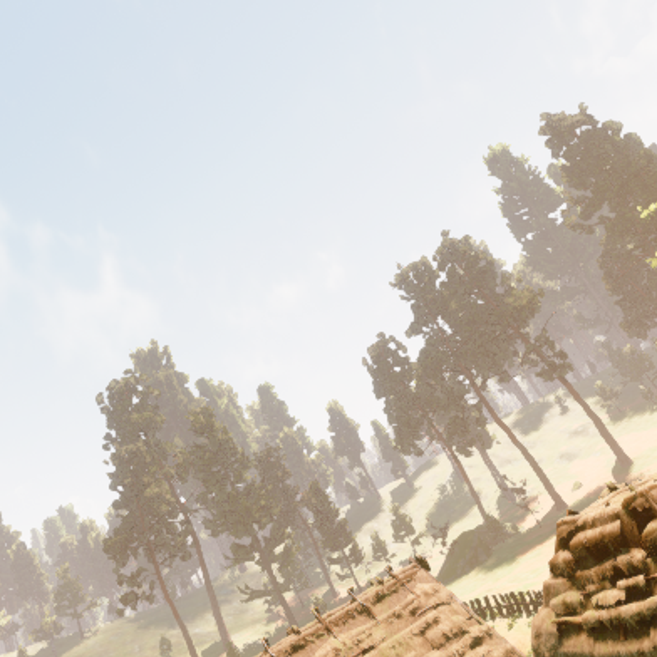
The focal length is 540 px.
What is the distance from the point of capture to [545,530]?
54.2 meters

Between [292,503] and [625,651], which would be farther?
[292,503]

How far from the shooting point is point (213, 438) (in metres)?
72.8

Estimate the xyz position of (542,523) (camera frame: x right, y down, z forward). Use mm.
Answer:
(23696, 22011, 58913)

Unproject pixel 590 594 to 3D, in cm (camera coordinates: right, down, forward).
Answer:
(698, 715, 1402)

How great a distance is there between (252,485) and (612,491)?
210ft

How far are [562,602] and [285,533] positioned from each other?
59.4 m

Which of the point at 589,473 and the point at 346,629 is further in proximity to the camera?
the point at 589,473

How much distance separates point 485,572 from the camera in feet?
165

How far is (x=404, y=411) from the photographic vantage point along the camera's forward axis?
70.0 m

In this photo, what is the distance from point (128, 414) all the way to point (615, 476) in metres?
64.1

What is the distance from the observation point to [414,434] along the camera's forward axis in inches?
2737

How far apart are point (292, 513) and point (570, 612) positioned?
66.4 meters

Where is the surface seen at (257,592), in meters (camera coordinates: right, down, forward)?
(-9.25, 34.18, 66.38)

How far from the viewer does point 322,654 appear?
19062mm

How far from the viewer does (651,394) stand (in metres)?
80.1

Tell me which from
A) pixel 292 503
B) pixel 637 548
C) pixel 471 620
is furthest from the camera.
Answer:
pixel 292 503

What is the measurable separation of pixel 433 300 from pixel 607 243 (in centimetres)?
2523

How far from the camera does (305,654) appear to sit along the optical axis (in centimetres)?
1930

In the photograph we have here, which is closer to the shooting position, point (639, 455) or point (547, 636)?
point (547, 636)

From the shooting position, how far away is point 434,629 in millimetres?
19545

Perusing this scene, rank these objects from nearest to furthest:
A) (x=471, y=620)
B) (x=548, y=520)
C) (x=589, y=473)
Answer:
(x=471, y=620) → (x=548, y=520) → (x=589, y=473)

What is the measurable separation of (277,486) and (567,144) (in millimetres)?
61561
